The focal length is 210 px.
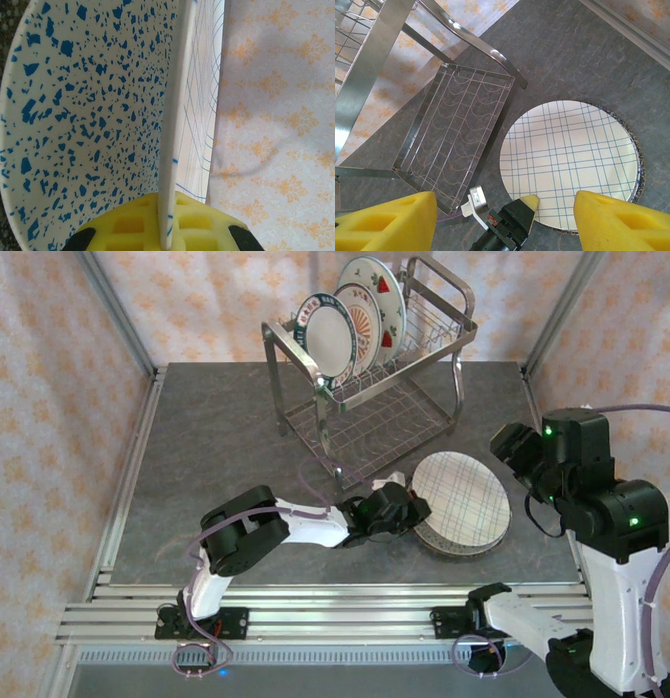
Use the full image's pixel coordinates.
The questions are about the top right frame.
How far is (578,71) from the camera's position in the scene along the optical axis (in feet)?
1.626

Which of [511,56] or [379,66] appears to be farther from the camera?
[511,56]

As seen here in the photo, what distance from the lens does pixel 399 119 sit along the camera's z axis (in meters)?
0.768

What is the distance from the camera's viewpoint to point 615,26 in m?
0.492

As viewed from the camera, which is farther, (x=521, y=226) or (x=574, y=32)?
(x=574, y=32)

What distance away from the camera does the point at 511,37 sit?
2.051ft

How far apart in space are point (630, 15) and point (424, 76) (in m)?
0.648

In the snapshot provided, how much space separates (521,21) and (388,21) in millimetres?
455

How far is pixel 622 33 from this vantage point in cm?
47.3

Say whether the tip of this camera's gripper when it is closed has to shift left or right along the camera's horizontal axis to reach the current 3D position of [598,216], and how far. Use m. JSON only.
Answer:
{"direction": "right", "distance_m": 0.033}

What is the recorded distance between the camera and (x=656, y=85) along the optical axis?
0.411 meters

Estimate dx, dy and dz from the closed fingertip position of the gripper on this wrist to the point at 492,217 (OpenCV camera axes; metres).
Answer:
(-0.019, 0.116, 0.237)

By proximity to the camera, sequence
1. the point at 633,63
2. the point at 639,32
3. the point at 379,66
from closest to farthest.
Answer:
the point at 379,66
the point at 633,63
the point at 639,32

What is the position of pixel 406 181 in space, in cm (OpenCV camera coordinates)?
(-28.7, 16.9, 59.7)

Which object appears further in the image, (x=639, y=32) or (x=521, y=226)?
(x=639, y=32)

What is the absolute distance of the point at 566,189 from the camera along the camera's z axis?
16.56 inches

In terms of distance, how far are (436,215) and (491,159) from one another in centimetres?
44.5

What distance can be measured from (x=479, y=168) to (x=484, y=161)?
24 millimetres

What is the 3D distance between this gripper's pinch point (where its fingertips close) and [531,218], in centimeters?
27.8

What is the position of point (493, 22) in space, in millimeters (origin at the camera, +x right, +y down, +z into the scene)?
(-37, -337, 675)

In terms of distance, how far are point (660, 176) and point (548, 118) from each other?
23.6 cm

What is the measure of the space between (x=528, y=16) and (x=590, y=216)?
648mm

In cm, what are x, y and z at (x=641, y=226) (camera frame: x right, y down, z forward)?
(4.8, 3.6, 7.1)

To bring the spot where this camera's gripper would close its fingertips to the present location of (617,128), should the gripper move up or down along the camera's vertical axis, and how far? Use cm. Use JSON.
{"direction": "up", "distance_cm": 2.6}

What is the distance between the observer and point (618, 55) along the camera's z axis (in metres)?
0.462

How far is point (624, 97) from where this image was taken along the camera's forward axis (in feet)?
1.417

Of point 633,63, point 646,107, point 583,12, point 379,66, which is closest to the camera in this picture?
point 379,66
